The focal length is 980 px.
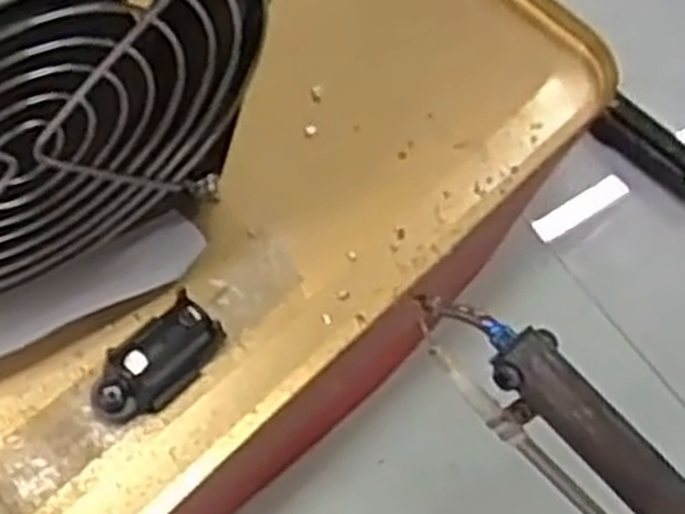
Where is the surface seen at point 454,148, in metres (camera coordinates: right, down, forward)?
(0.030, -0.030, 0.292)

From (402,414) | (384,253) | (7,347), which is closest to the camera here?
(7,347)

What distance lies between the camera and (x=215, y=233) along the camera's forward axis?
264 millimetres

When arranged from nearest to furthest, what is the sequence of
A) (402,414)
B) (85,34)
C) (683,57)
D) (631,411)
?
(85,34)
(402,414)
(631,411)
(683,57)

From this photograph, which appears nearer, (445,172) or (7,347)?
(7,347)

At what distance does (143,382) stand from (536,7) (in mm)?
173

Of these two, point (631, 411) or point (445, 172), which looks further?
point (631, 411)

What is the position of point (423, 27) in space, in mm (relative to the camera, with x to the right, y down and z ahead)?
(22, -67, 310)

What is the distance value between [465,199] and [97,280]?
0.105m

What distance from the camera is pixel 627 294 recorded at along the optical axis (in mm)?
385

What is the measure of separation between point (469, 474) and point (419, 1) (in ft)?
0.473

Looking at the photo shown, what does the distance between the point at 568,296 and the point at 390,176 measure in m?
0.105

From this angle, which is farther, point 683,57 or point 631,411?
point 683,57

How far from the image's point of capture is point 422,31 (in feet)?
1.013

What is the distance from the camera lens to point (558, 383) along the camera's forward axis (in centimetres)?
23.2

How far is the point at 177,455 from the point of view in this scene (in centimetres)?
22.9

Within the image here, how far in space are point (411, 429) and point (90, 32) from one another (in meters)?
0.179

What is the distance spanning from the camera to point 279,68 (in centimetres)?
28.9

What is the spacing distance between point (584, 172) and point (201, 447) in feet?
0.713

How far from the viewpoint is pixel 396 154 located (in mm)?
288

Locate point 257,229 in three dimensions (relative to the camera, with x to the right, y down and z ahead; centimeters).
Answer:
(-2.3, -0.7, 26.8)

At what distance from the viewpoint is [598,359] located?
35.9cm

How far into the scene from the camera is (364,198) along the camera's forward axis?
280 millimetres
